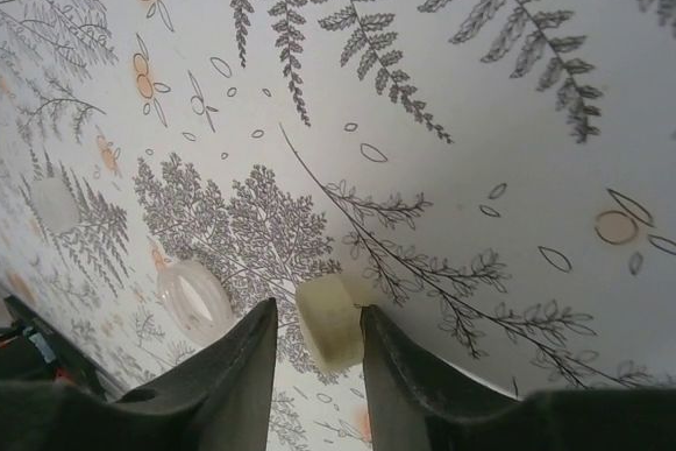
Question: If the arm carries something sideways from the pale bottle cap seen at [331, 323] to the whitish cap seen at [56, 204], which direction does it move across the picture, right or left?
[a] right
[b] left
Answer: [b] left

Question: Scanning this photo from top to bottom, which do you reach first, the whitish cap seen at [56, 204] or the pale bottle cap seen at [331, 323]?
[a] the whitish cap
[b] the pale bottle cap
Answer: [a] the whitish cap

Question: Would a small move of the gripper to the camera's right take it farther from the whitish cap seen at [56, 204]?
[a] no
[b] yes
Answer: [b] yes

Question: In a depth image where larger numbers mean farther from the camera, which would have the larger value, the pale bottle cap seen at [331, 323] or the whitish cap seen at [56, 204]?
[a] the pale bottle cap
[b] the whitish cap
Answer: [b] the whitish cap

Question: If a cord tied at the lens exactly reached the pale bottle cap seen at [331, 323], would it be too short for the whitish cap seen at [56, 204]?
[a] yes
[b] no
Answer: [a] yes

